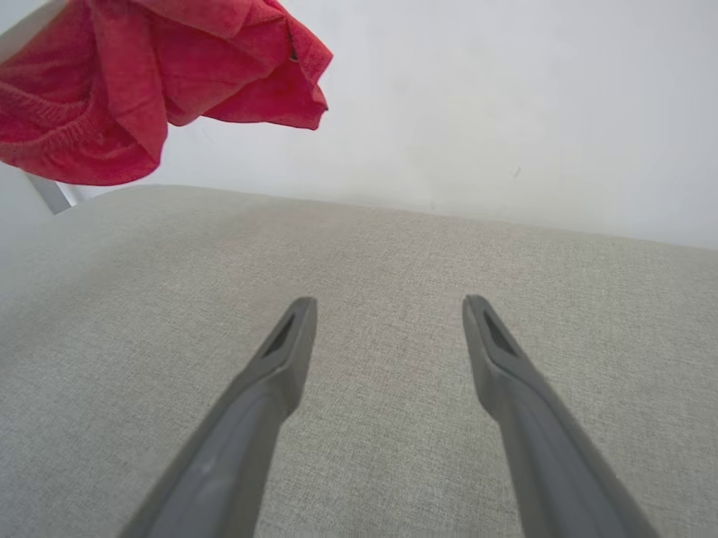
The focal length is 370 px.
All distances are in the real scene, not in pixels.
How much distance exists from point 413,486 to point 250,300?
182 millimetres

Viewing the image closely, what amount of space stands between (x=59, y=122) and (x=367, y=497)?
271 millimetres

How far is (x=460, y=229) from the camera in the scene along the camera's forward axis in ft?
1.177

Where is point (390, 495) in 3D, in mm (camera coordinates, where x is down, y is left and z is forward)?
(106, -15, 170)

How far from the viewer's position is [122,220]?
46.0 centimetres

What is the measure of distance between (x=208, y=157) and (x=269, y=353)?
2.271ft

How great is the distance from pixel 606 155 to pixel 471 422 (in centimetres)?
37.7

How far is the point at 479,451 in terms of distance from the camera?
0.177 meters

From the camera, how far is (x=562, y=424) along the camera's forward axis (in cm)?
6.3

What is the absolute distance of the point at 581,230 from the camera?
0.458 metres

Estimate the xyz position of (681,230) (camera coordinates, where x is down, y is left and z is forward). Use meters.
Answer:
(-0.048, -0.397, 0.401)

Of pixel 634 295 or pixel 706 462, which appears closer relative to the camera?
pixel 706 462

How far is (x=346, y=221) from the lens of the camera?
1.278 ft

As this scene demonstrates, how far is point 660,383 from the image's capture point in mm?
188

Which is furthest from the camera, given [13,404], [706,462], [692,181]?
[692,181]

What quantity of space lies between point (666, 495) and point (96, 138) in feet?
1.194

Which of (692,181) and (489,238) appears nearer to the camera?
(489,238)

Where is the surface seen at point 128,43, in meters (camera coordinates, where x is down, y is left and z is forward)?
(-0.134, 0.136, 0.226)

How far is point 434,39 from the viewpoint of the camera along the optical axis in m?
0.414

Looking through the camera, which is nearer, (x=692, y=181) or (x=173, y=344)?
(x=173, y=344)

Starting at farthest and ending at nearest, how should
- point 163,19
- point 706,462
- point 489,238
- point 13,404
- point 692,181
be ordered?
point 692,181 > point 489,238 > point 13,404 > point 163,19 > point 706,462

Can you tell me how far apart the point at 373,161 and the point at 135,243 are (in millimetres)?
318

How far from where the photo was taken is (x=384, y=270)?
0.303 metres
